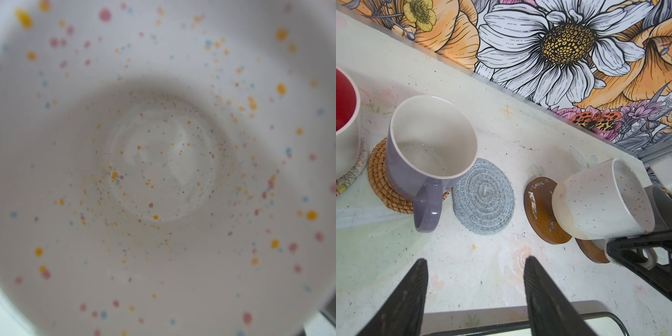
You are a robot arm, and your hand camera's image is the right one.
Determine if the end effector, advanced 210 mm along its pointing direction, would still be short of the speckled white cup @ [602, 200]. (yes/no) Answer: No
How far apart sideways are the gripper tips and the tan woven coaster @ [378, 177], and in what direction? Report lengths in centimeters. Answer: Roughly 11.4 cm left for the tan woven coaster @ [378, 177].
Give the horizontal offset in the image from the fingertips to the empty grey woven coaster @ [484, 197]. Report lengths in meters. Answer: That's 0.014 m right.
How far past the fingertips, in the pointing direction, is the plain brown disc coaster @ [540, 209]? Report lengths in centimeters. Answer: About 18.6 cm.
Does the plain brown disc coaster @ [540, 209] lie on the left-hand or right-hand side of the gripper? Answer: It's right for the plain brown disc coaster @ [540, 209].
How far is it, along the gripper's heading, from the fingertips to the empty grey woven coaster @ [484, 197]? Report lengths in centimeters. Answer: Around 16.6 cm to go.
